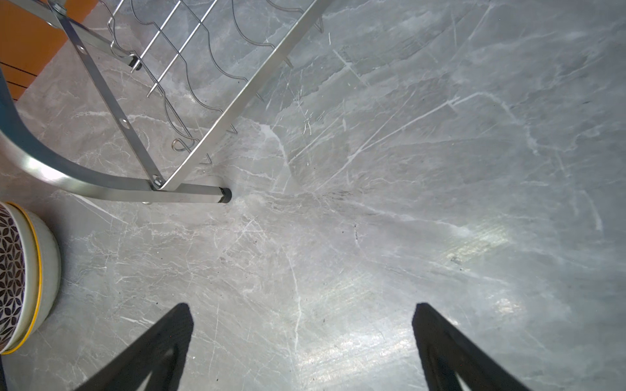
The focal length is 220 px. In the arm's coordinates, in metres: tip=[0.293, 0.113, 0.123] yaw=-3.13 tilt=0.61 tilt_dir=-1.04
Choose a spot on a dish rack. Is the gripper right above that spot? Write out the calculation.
Dish rack: at (81, 181)
Spot straight below the gripper: (348, 258)
Error right in the image ≈ -0.135 m
Error up in the image ≈ 0.058 m
Image right, in the arm's axes = (cos(yaw), sin(yaw)) = (cos(-3.13), sin(-3.13)) = (-1.000, -0.012)
Image up, in the arm's axes = (-sin(yaw), cos(yaw)) = (0.012, -1.000)
Move = error right × image right + error up × image up = -0.135 × (-1.000, -0.012) + 0.058 × (0.012, -1.000) = (0.136, -0.056) m
New position = tip + move = (0.293, 0.113) + (0.136, -0.056) = (0.429, 0.057) m
Length of the move = √(0.136² + (-0.056)²) = 0.147 m
Lined up (within 0.02 m)? 0.147 ≥ 0.02, so no
